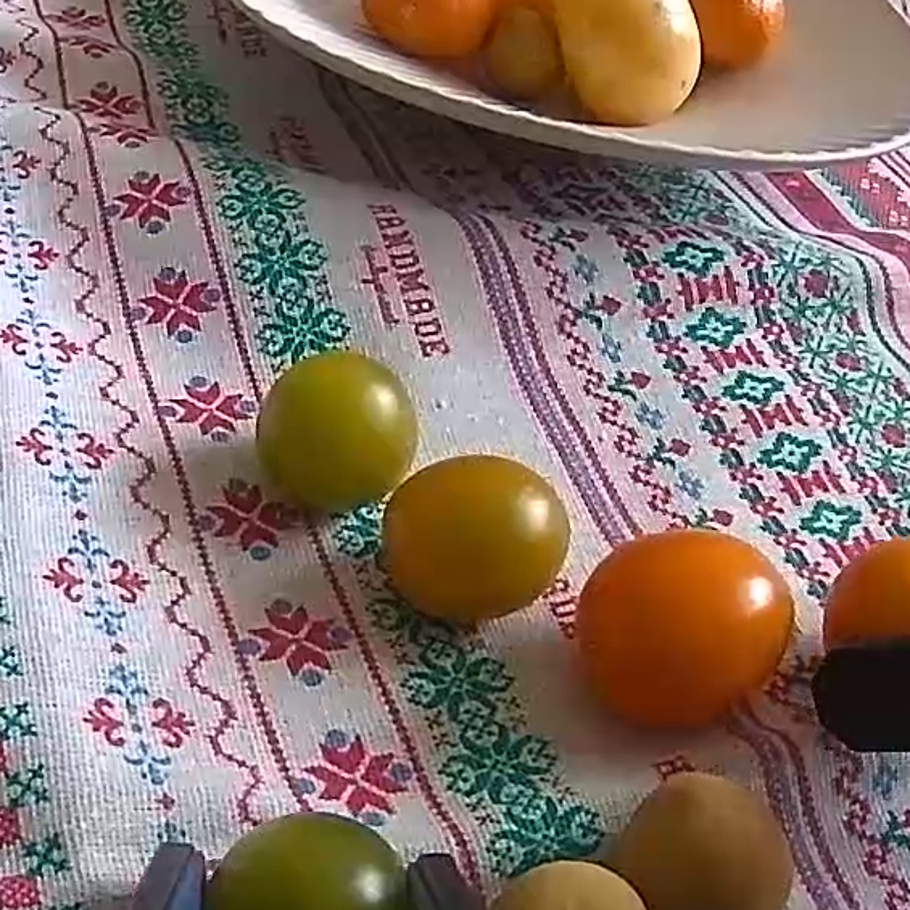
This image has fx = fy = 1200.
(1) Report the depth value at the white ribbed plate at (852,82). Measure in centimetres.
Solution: The white ribbed plate at (852,82) sits 29.3 cm from the camera.
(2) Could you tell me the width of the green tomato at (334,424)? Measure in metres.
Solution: The width across the green tomato at (334,424) works out to 0.028 m.
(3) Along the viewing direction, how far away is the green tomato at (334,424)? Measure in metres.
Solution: The green tomato at (334,424) appears at a camera distance of 0.206 m.
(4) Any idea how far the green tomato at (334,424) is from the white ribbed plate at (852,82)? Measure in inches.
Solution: Measured point to point, the green tomato at (334,424) and the white ribbed plate at (852,82) are 8.3 in apart.
